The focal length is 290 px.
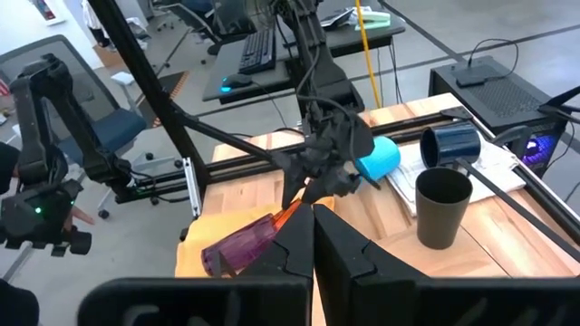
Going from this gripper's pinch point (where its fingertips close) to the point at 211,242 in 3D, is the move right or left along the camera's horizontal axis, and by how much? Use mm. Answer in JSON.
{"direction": "left", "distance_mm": 180}

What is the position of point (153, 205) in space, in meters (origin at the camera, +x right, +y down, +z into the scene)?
(-0.954, 0.289, 2.090)

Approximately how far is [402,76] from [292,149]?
2227 millimetres

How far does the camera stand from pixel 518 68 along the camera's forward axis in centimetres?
238.6

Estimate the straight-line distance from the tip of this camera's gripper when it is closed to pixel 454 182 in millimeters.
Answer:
431

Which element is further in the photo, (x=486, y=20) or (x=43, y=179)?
(x=486, y=20)

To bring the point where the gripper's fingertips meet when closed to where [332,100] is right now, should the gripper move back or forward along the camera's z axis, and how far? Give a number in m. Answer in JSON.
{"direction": "forward", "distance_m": 0.375}

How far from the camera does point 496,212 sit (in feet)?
1.873

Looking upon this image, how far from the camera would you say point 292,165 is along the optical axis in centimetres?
49.4

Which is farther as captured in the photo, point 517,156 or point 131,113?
point 131,113

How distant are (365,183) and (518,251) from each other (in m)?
0.310

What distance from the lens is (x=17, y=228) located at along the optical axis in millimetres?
481

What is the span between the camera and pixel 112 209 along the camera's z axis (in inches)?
84.75

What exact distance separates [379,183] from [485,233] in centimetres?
23.0

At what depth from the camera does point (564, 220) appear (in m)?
0.520

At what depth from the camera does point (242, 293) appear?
1.38 inches

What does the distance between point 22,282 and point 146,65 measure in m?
2.041

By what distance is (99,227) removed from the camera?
2.044m

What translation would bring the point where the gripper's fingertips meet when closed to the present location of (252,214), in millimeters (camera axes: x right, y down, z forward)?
(-93, 99, 590)

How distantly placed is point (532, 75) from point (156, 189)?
281.2cm

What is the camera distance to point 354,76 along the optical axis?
278.5cm

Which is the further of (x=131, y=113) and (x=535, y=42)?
(x=535, y=42)

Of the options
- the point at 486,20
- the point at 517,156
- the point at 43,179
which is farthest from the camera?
the point at 486,20

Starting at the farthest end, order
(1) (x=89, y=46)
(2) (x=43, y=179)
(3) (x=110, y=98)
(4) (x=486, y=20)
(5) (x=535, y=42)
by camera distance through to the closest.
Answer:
(1) (x=89, y=46), (4) (x=486, y=20), (5) (x=535, y=42), (3) (x=110, y=98), (2) (x=43, y=179)

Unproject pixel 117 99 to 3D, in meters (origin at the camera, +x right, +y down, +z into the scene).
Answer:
(-1.234, -0.476, 2.120)

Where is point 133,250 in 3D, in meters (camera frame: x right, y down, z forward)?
(-0.951, 0.532, 1.809)

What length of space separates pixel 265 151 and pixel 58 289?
69.75 inches
